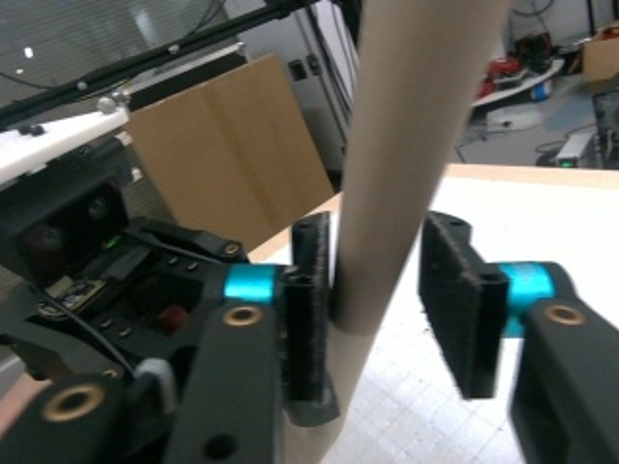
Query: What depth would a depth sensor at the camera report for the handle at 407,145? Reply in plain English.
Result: The camera is separated from the handle at 407,145 by 0.07m.
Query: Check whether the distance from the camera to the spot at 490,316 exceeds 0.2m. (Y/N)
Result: N
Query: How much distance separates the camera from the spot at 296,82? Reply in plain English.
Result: Along the camera's viewing axis, the spot at 296,82 is 2.40m out.
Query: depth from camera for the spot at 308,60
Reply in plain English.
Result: The distance between the lens and the spot at 308,60 is 2.24m.
